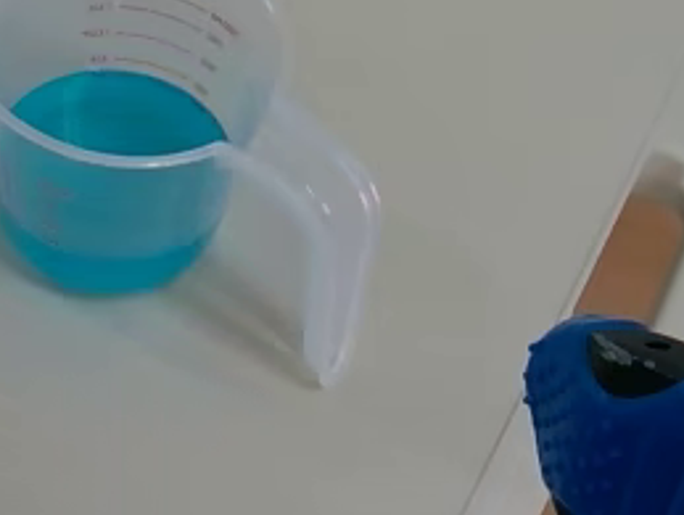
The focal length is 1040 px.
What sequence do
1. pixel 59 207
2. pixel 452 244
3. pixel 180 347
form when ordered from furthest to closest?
pixel 452 244
pixel 180 347
pixel 59 207

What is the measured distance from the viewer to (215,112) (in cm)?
35.4

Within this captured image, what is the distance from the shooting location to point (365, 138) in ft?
1.33

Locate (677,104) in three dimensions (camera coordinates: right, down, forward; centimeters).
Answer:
(13.7, -6.3, 45.4)

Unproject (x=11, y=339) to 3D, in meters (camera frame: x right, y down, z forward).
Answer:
(-0.108, 0.027, 0.329)

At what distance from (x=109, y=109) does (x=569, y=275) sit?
0.579 feet

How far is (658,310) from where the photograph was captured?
415 mm

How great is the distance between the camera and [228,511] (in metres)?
0.32

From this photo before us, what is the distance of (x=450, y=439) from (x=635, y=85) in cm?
19.1

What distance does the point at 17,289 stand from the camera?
33.9 centimetres

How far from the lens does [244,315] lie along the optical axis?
0.35m

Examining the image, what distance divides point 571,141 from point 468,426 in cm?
13.8

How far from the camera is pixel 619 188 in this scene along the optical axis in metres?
0.42

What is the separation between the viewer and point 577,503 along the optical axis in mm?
106

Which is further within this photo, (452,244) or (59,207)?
(452,244)

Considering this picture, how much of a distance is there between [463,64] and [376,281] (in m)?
0.12

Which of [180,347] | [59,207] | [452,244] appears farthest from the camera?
[452,244]

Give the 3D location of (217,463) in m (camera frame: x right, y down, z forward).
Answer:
(-0.039, 0.065, 0.322)

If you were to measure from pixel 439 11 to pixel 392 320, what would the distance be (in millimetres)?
154

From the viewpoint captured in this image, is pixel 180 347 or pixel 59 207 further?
pixel 180 347

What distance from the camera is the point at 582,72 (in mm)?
451

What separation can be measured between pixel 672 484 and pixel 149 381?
0.838 ft
